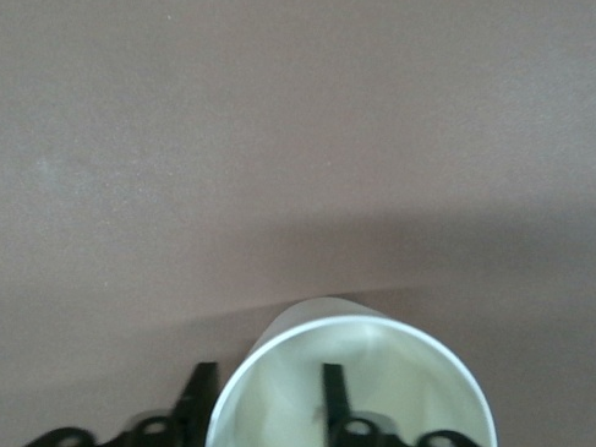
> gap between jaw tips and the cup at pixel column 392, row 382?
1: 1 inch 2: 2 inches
2
